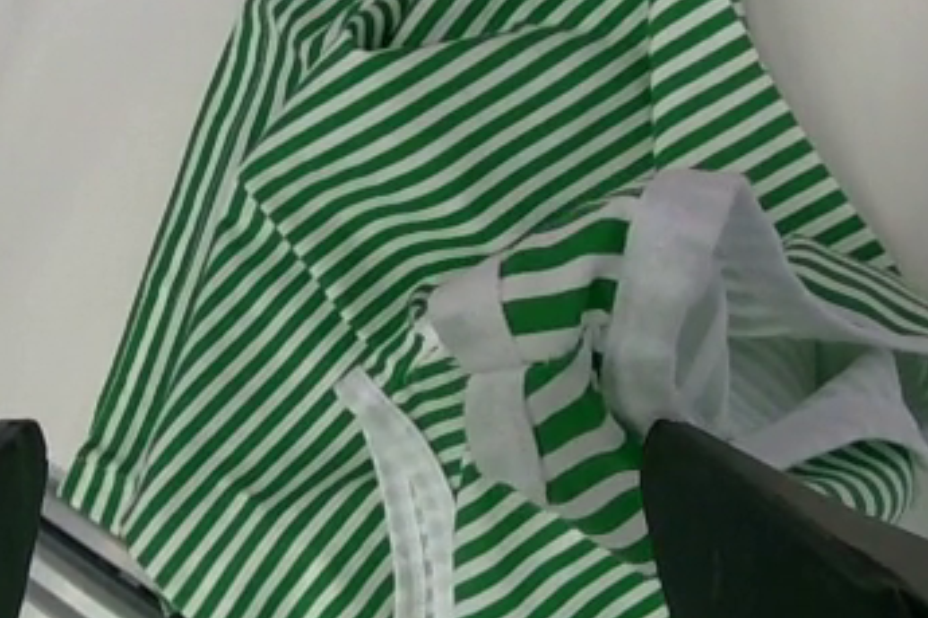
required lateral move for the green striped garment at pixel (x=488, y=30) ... Right.
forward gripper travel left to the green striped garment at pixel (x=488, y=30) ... 226 mm.
